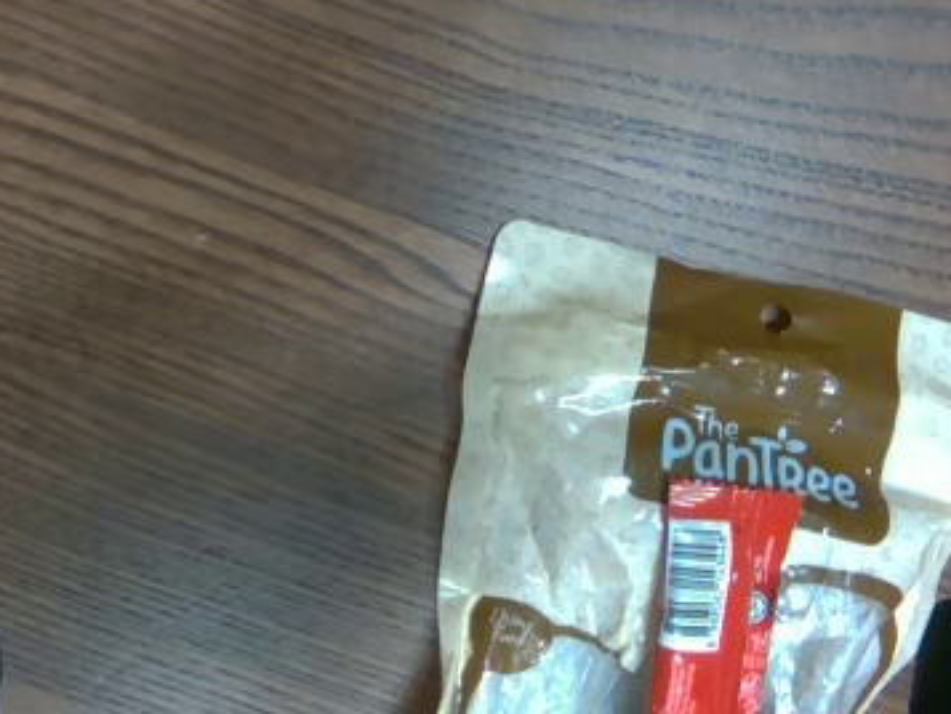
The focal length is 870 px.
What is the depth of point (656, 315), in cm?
22.8
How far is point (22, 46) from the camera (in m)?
0.223
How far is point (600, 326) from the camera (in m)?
0.226
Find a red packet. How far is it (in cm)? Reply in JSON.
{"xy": [725, 523], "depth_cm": 21.3}
